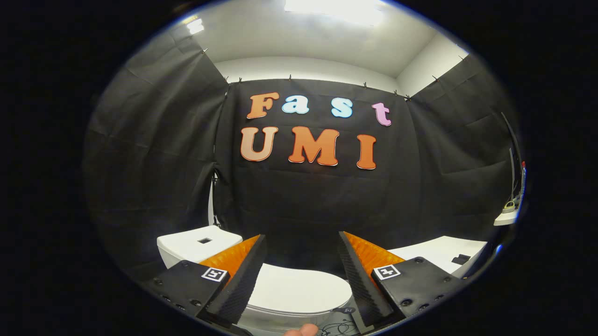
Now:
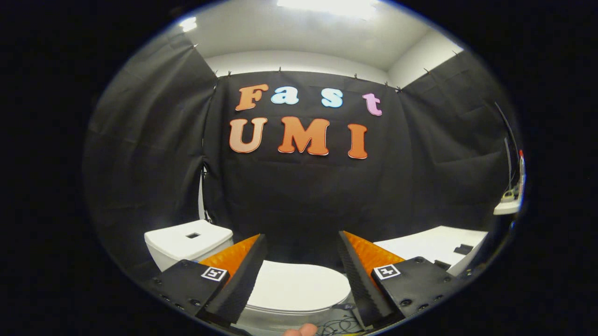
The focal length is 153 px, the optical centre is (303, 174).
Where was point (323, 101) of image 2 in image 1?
[333, 111]
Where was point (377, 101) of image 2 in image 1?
[386, 110]
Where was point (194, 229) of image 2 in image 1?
[205, 234]
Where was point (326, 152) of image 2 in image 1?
[335, 162]
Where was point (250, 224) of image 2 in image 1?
[259, 230]
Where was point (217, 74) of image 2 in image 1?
[228, 81]
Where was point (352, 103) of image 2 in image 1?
[362, 113]
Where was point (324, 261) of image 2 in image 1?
[329, 268]
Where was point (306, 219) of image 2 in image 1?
[314, 227]
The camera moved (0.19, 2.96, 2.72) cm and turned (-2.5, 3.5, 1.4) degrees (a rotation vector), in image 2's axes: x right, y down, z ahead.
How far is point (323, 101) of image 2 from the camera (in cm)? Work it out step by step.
In image 1: (333, 111)
Lens distortion: too large to triangulate
Depth ≈ 115.9 cm
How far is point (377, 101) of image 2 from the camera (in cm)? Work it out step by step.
In image 1: (386, 110)
Lens distortion: too large to triangulate
Depth ≈ 117.6 cm
